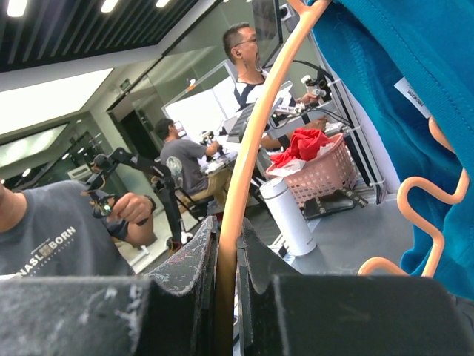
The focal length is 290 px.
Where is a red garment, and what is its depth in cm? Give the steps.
Pixel: (306, 142)
Edges: (286, 163), (318, 130)
Size in pixels = √((318 − 286)² + (163 − 130)²) = 46 px
Real size ≈ 15.1 cm
Depth = focal length × real size ÷ size in pixels = 290 × 15.1 ÷ 46 = 95.2 cm
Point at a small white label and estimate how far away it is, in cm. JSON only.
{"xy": [402, 85], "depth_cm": 17.7}
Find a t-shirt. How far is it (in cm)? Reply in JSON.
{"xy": [58, 239], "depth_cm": 82.3}
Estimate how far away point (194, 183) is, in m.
2.878
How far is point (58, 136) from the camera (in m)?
5.106
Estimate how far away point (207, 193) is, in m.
2.926
